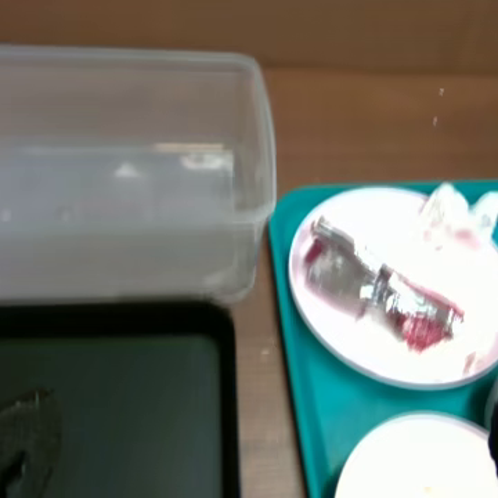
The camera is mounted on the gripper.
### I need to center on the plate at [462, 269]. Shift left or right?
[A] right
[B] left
[A]

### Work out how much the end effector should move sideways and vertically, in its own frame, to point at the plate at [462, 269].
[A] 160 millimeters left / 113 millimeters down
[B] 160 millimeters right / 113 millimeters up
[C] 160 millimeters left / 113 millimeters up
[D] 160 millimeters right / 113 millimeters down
[D]

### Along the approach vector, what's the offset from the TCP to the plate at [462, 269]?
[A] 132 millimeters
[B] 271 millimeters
[B]

